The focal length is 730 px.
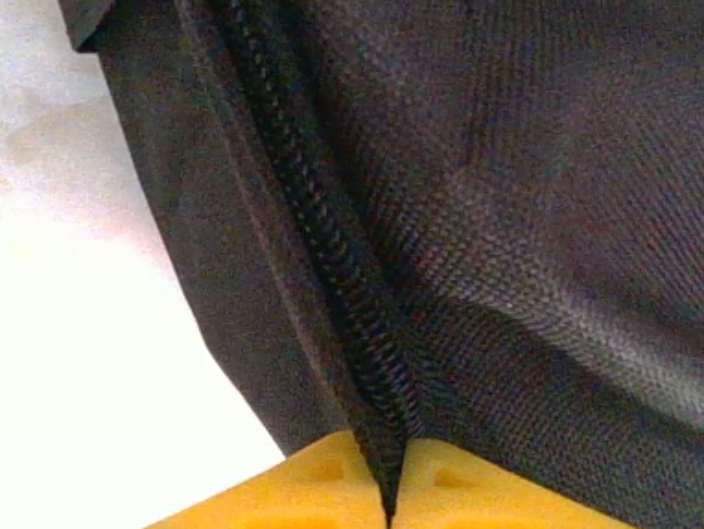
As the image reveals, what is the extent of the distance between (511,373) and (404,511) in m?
0.037

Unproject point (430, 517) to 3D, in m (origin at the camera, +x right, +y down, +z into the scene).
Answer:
(0.008, 0.025, 0.072)

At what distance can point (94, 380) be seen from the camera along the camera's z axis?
0.195 metres

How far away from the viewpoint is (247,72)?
0.084 m

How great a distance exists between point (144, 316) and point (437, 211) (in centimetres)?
12.6

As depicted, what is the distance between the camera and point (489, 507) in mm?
74

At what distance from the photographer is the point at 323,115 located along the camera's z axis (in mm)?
90

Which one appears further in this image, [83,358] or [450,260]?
[83,358]

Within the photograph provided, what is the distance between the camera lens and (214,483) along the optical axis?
0.680 ft

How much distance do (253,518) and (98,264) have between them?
0.445ft

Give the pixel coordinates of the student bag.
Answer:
(638, 133)

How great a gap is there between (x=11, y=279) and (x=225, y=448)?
7.3 cm

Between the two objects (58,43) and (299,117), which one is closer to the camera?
(299,117)

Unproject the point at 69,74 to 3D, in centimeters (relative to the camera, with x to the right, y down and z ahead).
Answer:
(-7.4, -5.0, 18.9)

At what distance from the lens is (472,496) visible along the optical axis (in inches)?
2.99

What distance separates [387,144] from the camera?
91 mm

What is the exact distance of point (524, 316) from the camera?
102 millimetres

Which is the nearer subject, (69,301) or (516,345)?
(516,345)
